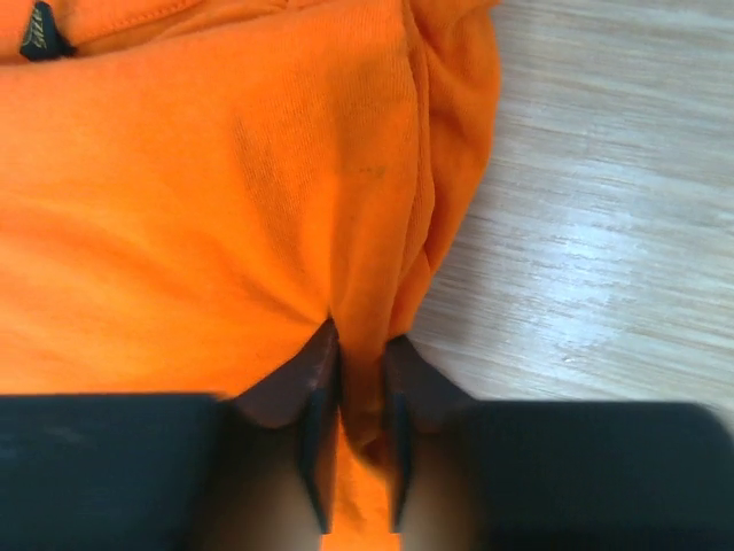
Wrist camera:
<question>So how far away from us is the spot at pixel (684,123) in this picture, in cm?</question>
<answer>11 cm.</answer>
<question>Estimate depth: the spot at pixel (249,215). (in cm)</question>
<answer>14 cm.</answer>
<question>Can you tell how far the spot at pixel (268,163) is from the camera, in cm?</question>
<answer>13 cm.</answer>
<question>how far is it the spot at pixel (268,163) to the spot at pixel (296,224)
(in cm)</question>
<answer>2 cm.</answer>
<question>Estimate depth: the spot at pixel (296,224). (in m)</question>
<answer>0.14 m.</answer>
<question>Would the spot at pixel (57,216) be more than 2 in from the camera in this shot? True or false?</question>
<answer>True.</answer>
